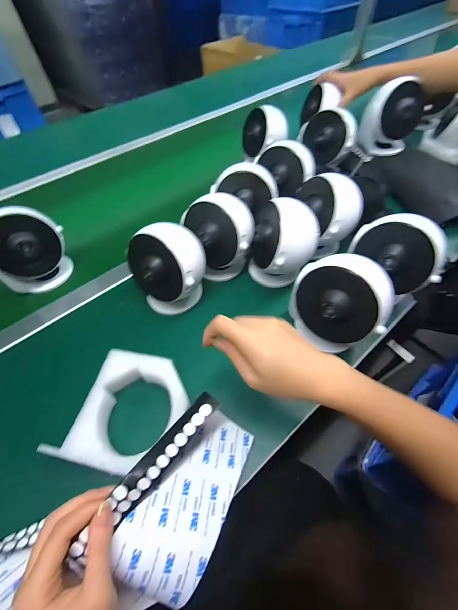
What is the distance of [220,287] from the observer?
445 millimetres

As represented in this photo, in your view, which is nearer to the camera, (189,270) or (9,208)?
(189,270)

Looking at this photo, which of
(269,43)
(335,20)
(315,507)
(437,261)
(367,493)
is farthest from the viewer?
(269,43)

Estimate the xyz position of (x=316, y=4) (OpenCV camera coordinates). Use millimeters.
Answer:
(478, -1652, 1464)

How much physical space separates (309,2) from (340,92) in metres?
1.451

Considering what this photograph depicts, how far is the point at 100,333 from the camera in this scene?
15.91 inches

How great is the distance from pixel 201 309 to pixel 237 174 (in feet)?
0.734

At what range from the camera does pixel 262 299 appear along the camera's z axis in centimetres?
45.9

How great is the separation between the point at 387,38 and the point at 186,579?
2.614 meters

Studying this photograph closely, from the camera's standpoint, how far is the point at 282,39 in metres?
1.627

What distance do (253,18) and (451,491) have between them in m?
2.359

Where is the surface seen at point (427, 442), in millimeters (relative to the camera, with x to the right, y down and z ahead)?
(161, 112, 217)

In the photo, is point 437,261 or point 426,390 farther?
point 426,390

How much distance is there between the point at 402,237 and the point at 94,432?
1.418 ft

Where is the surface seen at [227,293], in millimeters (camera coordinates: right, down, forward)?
(-3, -20, 449)

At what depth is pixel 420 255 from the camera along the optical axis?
1.091 feet

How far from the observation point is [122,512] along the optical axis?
0.213 metres

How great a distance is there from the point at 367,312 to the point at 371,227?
0.140 m

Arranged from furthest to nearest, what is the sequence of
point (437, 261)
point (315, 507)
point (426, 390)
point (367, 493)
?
point (426, 390), point (367, 493), point (315, 507), point (437, 261)

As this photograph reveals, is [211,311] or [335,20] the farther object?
[335,20]

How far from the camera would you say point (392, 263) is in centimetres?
34.6

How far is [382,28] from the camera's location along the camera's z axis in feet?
5.418

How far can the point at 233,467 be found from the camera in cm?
26.9
